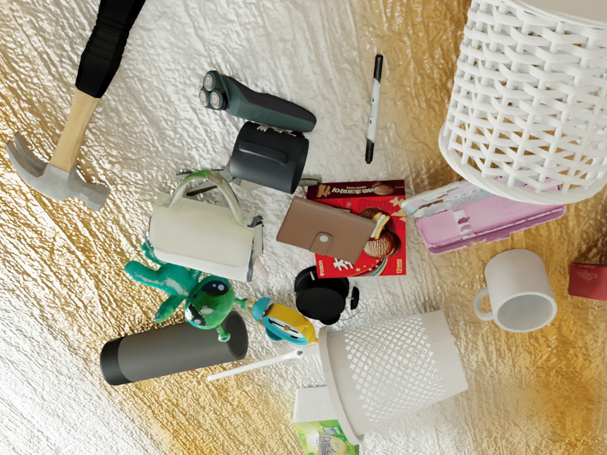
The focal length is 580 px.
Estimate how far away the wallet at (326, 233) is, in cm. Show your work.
Edge pixels: (284, 217), (365, 243)
Actual size across the line of sight ≈ 11.8 cm
Apparent size = √((365 - 284)² + (243 - 217)²) = 85 px
Distance from the camera = focal length × actual size / apparent size = 580 × 11.8 / 85 = 80.5 cm
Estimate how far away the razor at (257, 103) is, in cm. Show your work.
Edge pixels: (202, 85), (312, 130)
Actual size across the line of sight ≈ 14.3 cm
Apparent size = √((312 - 202)² + (130 - 85)²) = 119 px
Distance from the camera = focal length × actual size / apparent size = 580 × 14.3 / 119 = 69.7 cm
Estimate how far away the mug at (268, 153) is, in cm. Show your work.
Edge pixels: (233, 146), (304, 167)
Actual size across the line of sight ≈ 8.8 cm
Apparent size = √((304 - 233)² + (167 - 146)²) = 74 px
Distance from the camera = focal length × actual size / apparent size = 580 × 8.8 / 74 = 69.0 cm
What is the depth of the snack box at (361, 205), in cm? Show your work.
Edge pixels: (305, 196), (405, 196)
Actual size across the line of sight ≈ 14.4 cm
Apparent size = 405 - 305 = 100 px
Distance from the camera = focal length × actual size / apparent size = 580 × 14.4 / 100 = 83.5 cm
